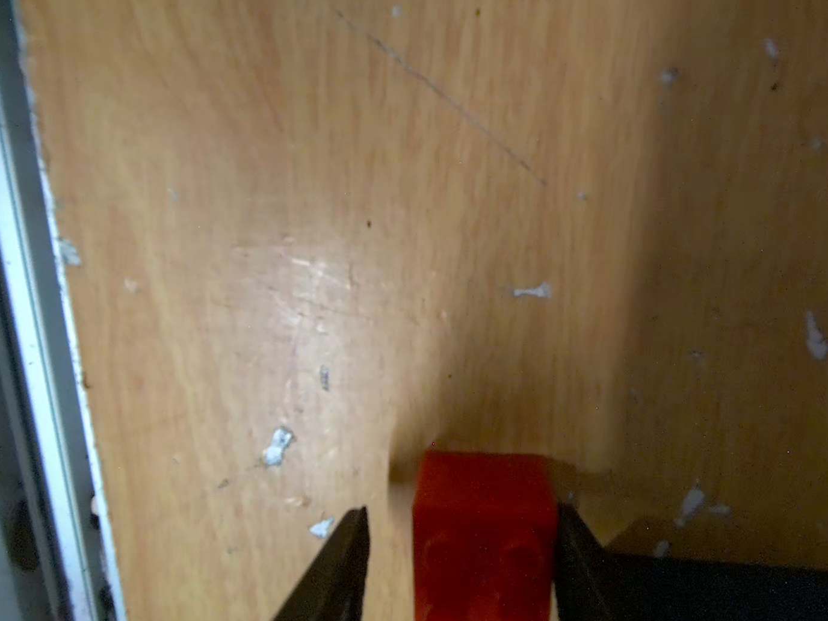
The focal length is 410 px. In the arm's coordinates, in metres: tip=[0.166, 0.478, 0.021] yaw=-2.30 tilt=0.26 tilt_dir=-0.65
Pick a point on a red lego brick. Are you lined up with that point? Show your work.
Red lego brick: pixel (482, 522)
Where the gripper would land: (451, 530)
Gap right in the image: about 0.007 m
Gap up in the image: about 0.006 m
Image right, in the arm's axes = (cos(yaw), sin(yaw)) = (cos(-2.30), sin(-2.30)) = (-0.666, -0.746)
Image up, in the arm's axes = (-sin(yaw), cos(yaw)) = (0.746, -0.666)
Move = gap right * image right + gap up * image up = 0.007 * (-0.666, -0.746) + 0.006 * (0.746, -0.666) = (0.000, -0.009) m
New position = tip + move = (0.166, 0.478) + (0.000, -0.009) = (0.166, 0.469) m
Length of the move = sqrt(0.000^2 + (-0.009)^2) = 0.009 m
Lined up (within 0.02 m)? 0.009 < 0.02, so yes
